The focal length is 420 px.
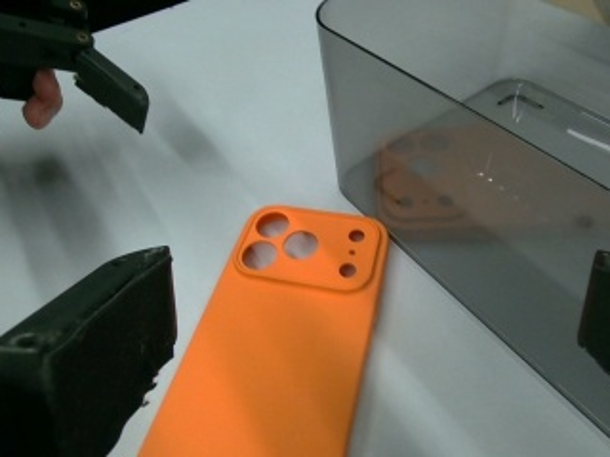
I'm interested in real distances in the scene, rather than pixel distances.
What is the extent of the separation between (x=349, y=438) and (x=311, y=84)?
9.53 inches

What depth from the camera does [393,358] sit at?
0.17 m

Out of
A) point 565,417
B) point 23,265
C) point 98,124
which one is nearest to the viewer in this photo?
point 565,417

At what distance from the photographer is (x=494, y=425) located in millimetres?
151

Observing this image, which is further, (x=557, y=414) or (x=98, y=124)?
(x=98, y=124)

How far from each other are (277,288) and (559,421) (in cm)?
12.4

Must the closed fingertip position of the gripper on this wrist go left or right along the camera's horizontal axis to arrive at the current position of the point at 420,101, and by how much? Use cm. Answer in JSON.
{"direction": "right", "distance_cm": 2.1}

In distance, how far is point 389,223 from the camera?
0.20 meters

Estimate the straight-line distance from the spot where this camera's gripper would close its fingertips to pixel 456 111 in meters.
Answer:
0.05

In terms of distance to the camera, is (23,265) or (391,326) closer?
(391,326)

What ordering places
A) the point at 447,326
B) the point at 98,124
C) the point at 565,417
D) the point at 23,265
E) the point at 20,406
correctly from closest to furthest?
the point at 20,406 → the point at 565,417 → the point at 447,326 → the point at 23,265 → the point at 98,124

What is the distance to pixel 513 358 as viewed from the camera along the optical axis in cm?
16.5

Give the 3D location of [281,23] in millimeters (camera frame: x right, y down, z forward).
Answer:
(-21, -185, 374)

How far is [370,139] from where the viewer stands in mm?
172

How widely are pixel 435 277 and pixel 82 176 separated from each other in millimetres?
229

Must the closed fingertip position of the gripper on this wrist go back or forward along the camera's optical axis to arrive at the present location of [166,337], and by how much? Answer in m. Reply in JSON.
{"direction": "back", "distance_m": 0.033}

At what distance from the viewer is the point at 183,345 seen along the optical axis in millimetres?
192

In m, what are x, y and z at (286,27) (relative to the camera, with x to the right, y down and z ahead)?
(-0.015, -0.179, 0.370)

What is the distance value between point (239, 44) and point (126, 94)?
178 millimetres

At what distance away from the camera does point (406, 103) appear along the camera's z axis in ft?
0.46

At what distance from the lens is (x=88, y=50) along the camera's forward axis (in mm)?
214

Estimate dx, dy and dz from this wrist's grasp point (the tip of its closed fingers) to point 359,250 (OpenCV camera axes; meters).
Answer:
(0.009, 0.004, 0.082)

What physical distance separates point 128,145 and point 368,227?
185mm

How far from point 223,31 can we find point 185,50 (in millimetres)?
41

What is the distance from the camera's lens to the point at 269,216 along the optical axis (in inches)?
8.53

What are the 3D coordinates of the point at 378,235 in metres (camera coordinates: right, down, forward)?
(0.035, 0.003, 0.197)
